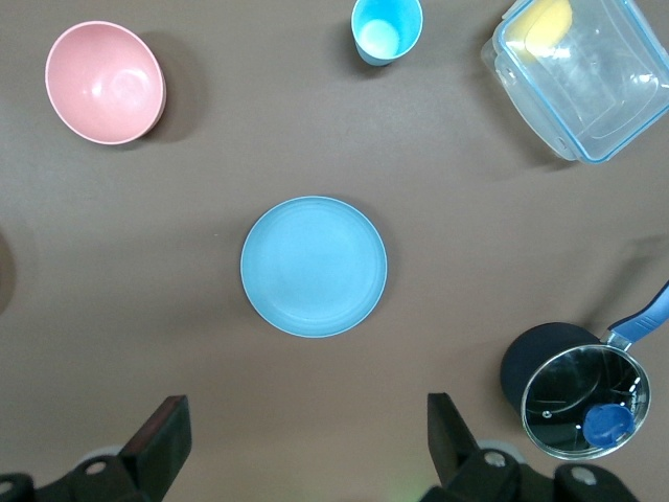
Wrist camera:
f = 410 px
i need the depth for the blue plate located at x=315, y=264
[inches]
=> 22.7 in.
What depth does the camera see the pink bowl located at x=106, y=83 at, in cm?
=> 51.5 cm.
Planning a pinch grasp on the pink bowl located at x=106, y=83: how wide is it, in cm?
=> 13.5 cm.
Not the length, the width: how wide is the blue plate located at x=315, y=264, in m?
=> 0.203 m.
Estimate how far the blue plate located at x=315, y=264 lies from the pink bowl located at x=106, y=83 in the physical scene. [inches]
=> 14.2 in.
